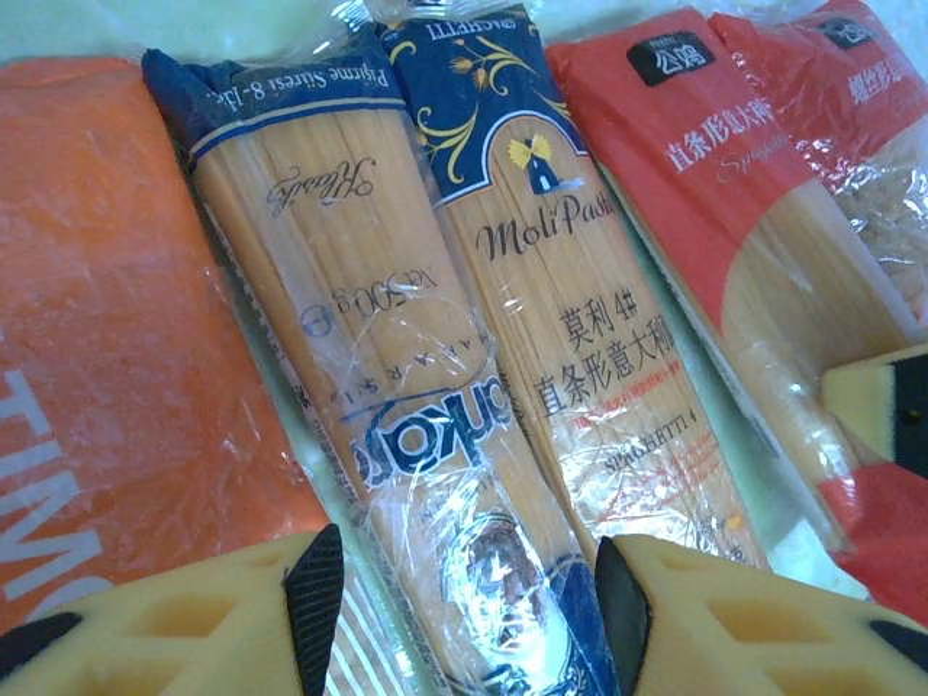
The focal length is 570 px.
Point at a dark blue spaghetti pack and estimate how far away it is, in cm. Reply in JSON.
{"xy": [379, 334], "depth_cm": 16.8}
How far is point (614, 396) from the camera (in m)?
0.208
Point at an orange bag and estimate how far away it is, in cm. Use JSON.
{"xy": [118, 334], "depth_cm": 12.3}
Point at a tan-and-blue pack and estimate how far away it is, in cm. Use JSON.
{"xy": [566, 321], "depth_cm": 20.5}
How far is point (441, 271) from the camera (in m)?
0.181
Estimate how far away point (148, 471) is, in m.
0.117
